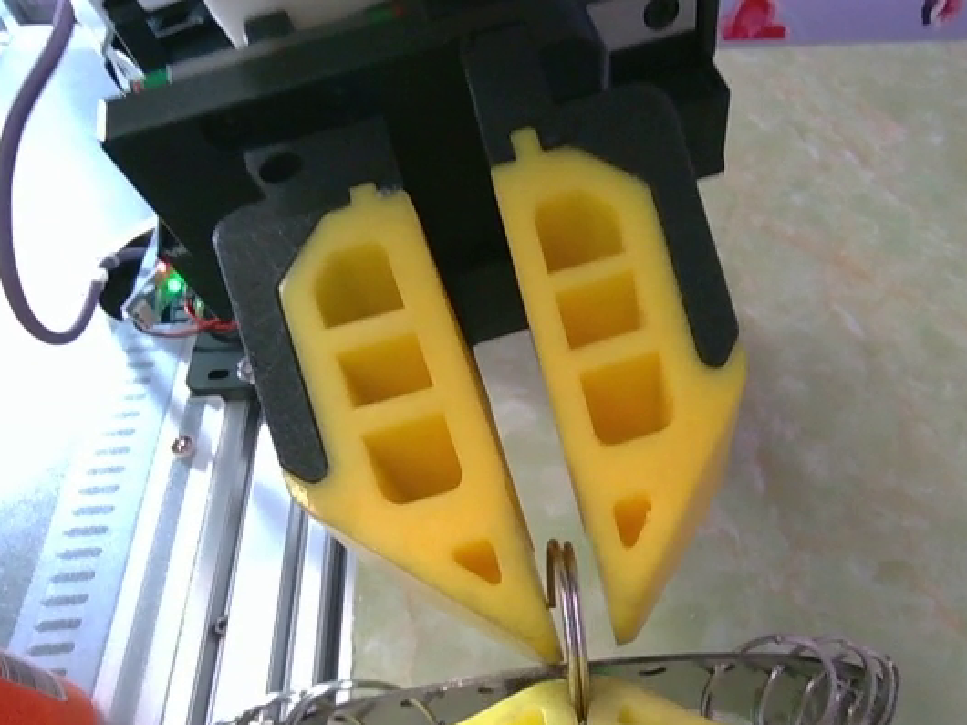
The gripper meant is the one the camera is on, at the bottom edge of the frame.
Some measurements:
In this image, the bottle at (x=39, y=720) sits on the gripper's left.
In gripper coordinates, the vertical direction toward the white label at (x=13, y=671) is down.
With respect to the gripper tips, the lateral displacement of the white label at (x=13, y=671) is 7.3 inches left.
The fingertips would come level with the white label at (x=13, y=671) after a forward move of 4.4 inches.
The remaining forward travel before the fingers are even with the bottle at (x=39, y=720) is 4.3 inches.
